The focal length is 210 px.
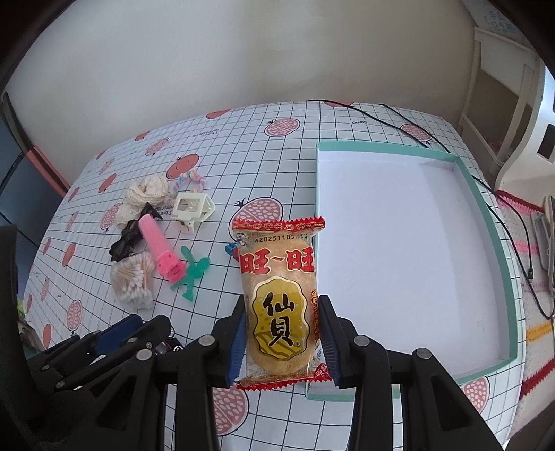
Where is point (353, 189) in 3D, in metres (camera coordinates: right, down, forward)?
(0.090, -0.069, 0.252)

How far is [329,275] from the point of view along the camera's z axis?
20.6 centimetres

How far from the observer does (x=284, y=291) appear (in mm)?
107

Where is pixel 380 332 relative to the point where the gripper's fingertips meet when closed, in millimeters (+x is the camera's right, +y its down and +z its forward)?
(89, 44, 41)

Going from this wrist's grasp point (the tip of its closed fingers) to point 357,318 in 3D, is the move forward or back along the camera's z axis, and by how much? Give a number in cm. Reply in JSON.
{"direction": "forward", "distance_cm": 5.1}

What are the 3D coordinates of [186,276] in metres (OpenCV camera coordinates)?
(-0.107, 0.036, 0.223)

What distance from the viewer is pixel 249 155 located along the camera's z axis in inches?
12.83

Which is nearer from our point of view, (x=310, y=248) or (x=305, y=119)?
(x=310, y=248)

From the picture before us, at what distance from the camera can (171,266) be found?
208 mm

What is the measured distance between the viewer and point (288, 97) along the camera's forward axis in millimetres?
469

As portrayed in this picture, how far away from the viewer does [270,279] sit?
0.11 meters

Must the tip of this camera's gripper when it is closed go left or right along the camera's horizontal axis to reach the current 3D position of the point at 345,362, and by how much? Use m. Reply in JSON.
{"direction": "right", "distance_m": 0.023}

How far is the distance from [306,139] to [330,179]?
0.362 ft

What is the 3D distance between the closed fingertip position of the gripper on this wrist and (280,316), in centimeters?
2.6

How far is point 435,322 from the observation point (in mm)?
160

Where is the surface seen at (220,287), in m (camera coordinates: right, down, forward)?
(-0.066, 0.046, 0.221)

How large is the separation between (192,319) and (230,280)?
62 mm

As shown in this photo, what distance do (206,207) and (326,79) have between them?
1.436 ft

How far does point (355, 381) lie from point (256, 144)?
36.2 centimetres

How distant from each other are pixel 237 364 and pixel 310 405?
0.12 meters

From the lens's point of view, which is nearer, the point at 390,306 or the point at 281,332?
the point at 281,332

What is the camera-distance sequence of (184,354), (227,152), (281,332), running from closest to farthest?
1. (184,354)
2. (281,332)
3. (227,152)

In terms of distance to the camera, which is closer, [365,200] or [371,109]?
[365,200]

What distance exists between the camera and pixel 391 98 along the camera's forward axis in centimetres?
39.8

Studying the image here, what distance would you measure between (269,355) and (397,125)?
428mm

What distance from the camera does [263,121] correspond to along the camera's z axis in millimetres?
383

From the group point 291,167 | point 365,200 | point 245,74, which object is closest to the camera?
point 365,200
